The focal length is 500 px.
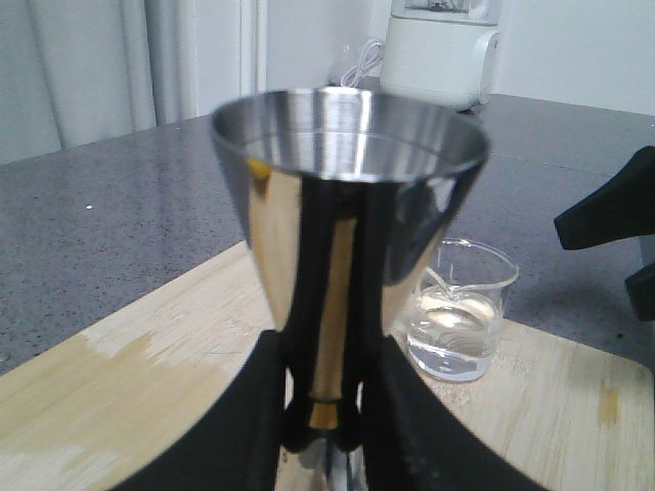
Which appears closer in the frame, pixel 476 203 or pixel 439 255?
pixel 439 255

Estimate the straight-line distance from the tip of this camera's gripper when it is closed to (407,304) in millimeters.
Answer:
190

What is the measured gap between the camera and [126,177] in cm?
54.7

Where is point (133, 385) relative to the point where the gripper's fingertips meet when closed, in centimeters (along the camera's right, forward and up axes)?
(-9.4, 13.0, -4.5)

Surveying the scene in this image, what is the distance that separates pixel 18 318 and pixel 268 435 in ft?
0.993

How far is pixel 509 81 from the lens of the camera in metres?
1.234

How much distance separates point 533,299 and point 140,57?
0.586 meters

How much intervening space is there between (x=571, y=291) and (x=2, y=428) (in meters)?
0.378

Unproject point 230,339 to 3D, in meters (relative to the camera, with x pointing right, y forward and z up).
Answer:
(-0.055, 0.284, -0.064)

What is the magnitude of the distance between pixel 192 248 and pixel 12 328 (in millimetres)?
141

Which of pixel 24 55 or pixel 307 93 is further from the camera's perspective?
pixel 24 55

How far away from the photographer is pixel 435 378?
0.267 meters

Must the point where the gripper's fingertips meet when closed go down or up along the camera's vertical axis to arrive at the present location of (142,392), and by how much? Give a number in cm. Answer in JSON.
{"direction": "down", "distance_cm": 4.7}

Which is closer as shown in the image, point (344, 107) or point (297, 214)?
point (297, 214)

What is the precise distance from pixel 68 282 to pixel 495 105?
0.990 metres

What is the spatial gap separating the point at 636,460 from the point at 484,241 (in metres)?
0.255

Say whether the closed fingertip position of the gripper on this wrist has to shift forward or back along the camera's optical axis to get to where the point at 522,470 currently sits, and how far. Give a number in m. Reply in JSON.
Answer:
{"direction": "forward", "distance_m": 0.104}

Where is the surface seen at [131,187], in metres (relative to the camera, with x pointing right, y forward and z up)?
(-0.202, 0.522, 0.038)

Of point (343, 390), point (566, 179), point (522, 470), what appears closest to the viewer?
point (343, 390)

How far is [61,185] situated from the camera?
51.3 centimetres

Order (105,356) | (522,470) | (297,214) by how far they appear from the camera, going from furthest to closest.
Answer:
(105,356), (522,470), (297,214)

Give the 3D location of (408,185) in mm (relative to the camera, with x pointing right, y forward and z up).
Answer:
(10, 65, 5)

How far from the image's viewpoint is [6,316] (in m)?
0.315

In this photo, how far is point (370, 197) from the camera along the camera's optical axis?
6.5cm

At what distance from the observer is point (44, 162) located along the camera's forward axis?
0.570 metres

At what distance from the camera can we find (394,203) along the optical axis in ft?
0.219

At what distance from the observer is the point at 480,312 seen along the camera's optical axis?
272 mm
